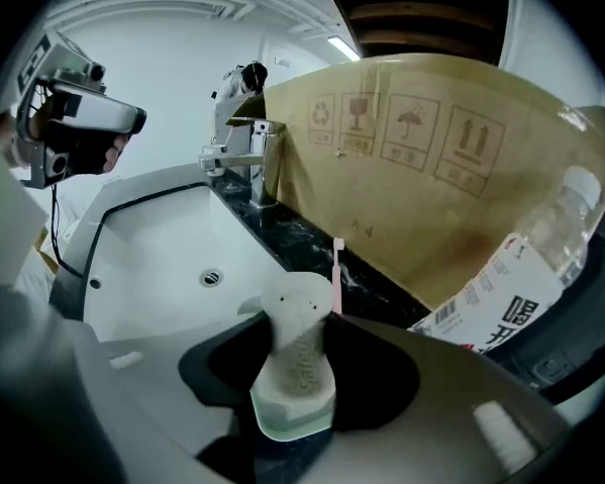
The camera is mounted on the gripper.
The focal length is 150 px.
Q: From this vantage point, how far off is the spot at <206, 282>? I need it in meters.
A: 0.320
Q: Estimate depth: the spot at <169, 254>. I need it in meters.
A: 0.317
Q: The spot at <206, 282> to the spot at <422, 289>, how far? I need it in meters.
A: 0.422
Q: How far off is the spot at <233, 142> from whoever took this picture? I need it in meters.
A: 0.637
